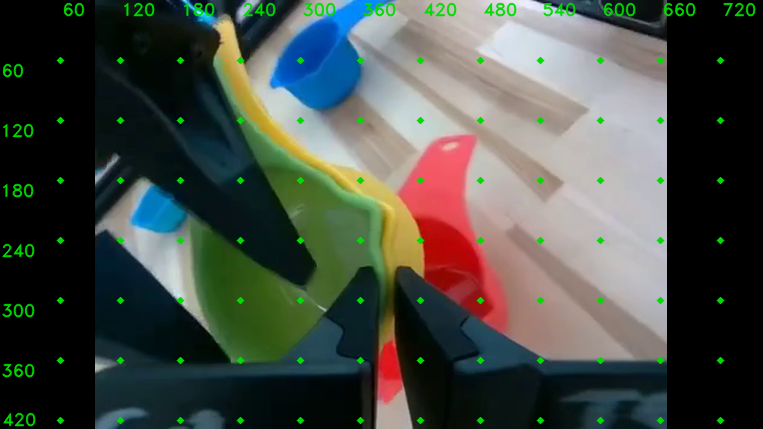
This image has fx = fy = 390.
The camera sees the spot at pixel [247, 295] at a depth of 13.1 centimeters.
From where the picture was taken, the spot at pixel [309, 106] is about 38.1 centimeters away.
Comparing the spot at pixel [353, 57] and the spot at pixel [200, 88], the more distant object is the spot at pixel [353, 57].
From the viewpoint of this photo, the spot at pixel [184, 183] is 9.0 centimeters away.
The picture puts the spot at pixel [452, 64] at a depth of 31.8 centimeters.
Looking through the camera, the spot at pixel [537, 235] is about 22.2 centimeters away.
